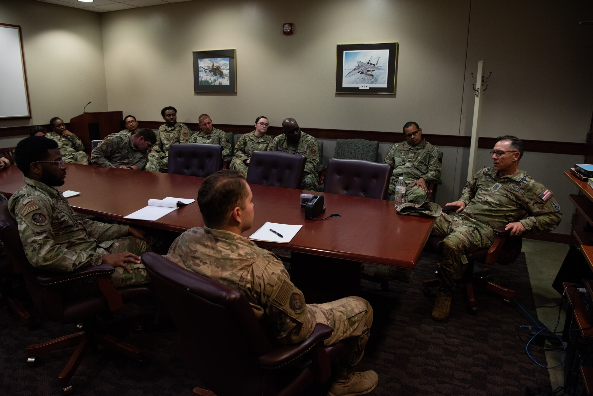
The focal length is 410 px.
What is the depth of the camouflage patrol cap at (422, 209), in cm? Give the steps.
Edge pixels: (396, 208), (442, 211)
Real size ≈ 27.8 cm
Size in the image = √((442 − 396)² + (211 − 208)²) = 46 px
Depth = focal length × real size / size in the image = 410 × 27.8 / 46 = 247.8 cm
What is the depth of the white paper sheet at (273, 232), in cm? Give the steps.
Edge pixels: (249, 237), (302, 225)
Real size ≈ 28.4 cm
Size in the image = √((302 − 249)² + (237 − 225)²) = 54 px
Depth = focal length × real size / size in the image = 410 × 28.4 / 54 = 215.6 cm
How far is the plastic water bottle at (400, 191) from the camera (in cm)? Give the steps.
Edge pixels: (401, 176), (399, 205)
Real size ≈ 19.9 cm
Size in the image = √((401 − 399)² + (205 − 176)²) = 29 px
Depth = focal length × real size / size in the image = 410 × 19.9 / 29 = 281.3 cm
